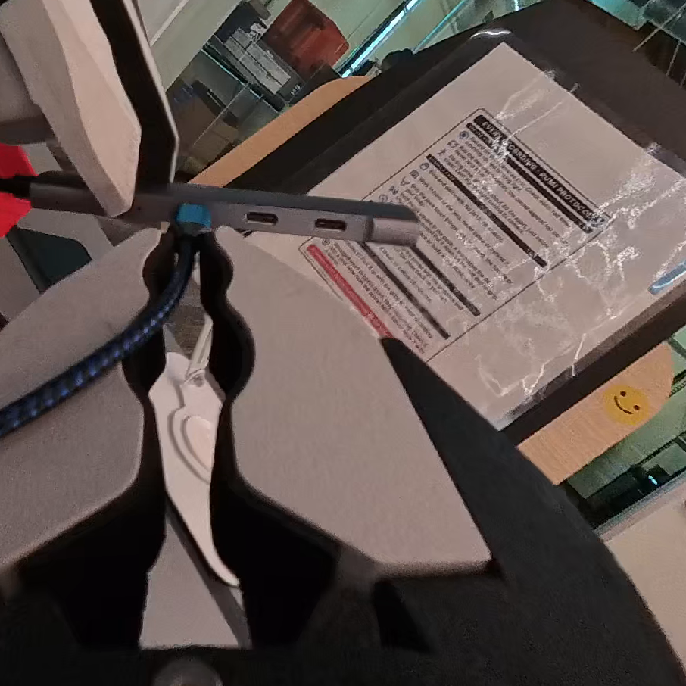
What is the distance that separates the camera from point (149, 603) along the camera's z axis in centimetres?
40.0

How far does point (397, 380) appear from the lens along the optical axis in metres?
0.09

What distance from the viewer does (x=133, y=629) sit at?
36.4cm

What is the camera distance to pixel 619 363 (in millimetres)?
454

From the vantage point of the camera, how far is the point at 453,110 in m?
0.50

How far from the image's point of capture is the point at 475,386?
454mm
